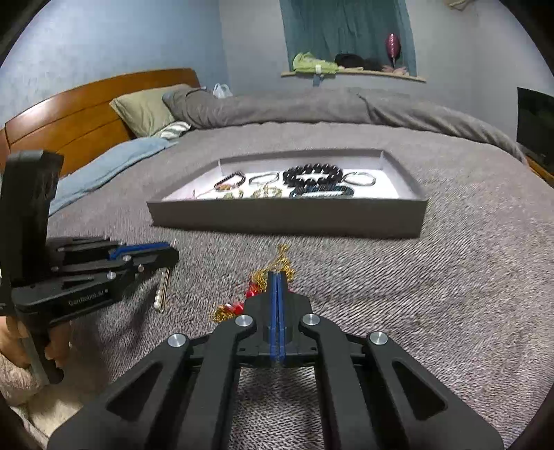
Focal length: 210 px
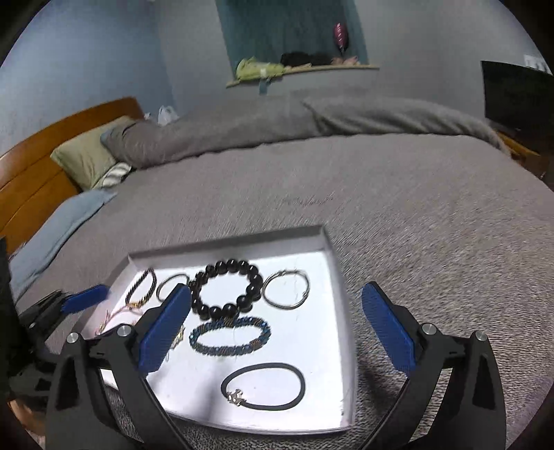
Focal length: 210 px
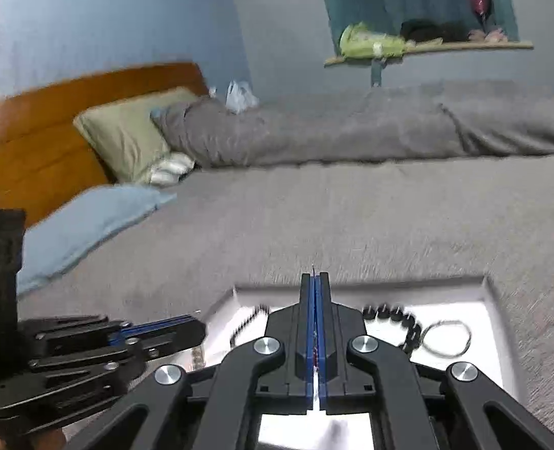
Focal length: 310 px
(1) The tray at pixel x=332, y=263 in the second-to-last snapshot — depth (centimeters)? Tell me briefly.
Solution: About 19.0 cm from the camera.
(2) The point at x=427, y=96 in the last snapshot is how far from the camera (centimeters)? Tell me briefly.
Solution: Depth: 105.6 cm.
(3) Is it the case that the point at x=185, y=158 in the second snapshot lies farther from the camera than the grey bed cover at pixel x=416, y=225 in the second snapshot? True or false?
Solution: true
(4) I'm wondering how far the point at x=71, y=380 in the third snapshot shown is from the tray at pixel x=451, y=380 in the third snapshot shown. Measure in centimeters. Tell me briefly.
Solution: Estimated: 15.8 cm.
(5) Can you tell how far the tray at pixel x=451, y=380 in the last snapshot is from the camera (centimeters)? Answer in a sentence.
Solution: Its depth is about 6.1 cm.
